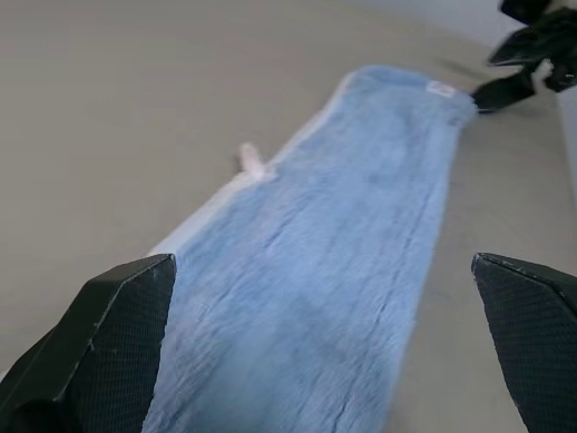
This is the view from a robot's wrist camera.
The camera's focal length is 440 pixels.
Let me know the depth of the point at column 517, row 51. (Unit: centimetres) Roughly 37 centimetres from the viewpoint.
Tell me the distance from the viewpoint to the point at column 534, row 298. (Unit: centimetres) I'd estimate 8 centimetres.
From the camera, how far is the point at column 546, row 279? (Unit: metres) About 0.08 metres from the camera.
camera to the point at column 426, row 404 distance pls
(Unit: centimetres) The camera is 16 centimetres from the point at column 426, row 404.
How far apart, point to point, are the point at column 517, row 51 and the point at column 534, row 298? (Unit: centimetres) It's about 36 centimetres.
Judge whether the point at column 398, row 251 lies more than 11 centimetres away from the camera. yes
